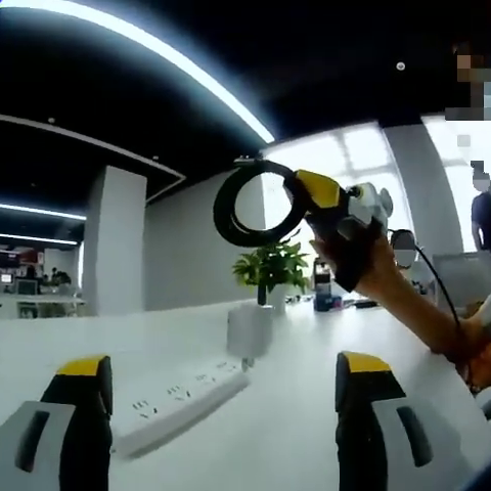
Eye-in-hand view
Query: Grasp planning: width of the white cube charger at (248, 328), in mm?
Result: 38
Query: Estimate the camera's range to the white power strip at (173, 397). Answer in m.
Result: 0.184
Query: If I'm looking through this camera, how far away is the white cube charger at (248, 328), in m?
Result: 0.174
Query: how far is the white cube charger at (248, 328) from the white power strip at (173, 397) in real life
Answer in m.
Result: 0.108
